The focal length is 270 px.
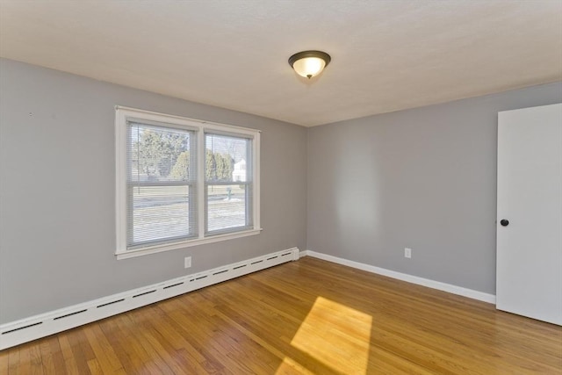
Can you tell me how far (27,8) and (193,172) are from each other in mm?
2068

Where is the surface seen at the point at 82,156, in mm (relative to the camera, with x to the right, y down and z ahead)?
(-1935, -299, 2615)

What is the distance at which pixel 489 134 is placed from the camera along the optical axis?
310 centimetres

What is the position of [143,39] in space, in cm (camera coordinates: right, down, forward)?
(-100, -107, 195)

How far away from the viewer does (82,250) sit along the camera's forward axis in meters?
2.62

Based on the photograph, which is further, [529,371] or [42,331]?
[42,331]

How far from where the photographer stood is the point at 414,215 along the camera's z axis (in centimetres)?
372

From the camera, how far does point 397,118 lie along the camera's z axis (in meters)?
3.84

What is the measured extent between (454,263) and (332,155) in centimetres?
234

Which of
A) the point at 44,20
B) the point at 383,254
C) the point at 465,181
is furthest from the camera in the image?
the point at 383,254

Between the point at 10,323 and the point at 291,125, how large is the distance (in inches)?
162

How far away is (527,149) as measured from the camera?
276cm

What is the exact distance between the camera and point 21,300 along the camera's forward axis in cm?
231

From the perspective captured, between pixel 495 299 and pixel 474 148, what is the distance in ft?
5.70

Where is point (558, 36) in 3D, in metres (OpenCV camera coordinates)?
(1.97, -1.07, 1.90)

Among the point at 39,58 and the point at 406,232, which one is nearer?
the point at 39,58

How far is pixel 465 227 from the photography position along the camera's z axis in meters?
3.28

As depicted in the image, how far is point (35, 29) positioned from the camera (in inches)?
71.6

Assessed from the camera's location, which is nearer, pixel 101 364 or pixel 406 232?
pixel 101 364

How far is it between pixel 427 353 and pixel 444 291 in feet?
4.95

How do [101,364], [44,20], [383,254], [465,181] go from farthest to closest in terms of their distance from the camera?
1. [383,254]
2. [465,181]
3. [101,364]
4. [44,20]

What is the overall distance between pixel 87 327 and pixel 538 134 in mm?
4818

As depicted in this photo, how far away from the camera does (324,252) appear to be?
15.7ft
